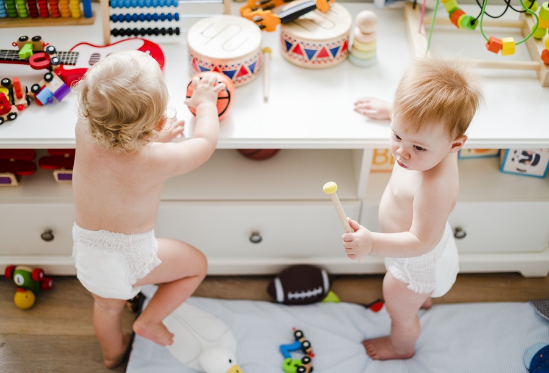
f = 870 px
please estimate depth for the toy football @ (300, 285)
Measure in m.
2.03

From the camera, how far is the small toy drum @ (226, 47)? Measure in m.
1.87

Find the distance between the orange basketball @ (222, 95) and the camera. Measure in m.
1.79

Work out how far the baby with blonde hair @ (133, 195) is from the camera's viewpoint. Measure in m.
1.66

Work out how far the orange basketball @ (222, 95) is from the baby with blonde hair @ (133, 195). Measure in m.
0.29

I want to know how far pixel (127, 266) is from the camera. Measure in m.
1.74

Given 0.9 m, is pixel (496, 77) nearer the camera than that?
No.

